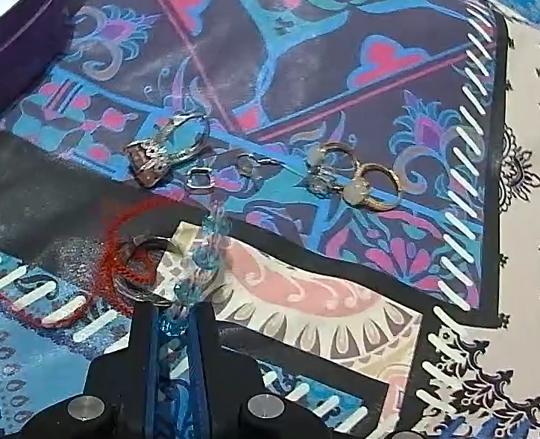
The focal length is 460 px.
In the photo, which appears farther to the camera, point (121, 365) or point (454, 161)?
point (454, 161)

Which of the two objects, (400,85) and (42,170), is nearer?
(42,170)

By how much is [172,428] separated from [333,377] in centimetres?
4.8

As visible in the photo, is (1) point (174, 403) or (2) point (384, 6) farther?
(2) point (384, 6)

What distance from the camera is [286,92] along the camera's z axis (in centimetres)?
17.5

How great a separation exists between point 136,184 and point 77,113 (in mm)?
37

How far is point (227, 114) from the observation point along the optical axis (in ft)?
0.557

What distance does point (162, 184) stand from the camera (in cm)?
14.9

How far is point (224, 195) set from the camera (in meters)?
0.152

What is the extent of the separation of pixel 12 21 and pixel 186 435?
0.143 meters

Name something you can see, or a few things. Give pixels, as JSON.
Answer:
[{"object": "small blue glass charm", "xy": [175, 327]}, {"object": "thin red string", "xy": [115, 237]}, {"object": "big stone ring", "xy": [168, 151]}]

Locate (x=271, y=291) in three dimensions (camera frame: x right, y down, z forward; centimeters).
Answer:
(0.1, 2.1, 13.5)

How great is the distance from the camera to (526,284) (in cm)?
14.6

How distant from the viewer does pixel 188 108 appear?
6.60 inches

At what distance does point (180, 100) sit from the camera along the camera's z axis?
16.8 centimetres

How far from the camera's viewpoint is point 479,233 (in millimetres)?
165

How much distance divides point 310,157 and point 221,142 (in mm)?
33

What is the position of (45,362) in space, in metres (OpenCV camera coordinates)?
(-0.058, 0.039, 0.109)
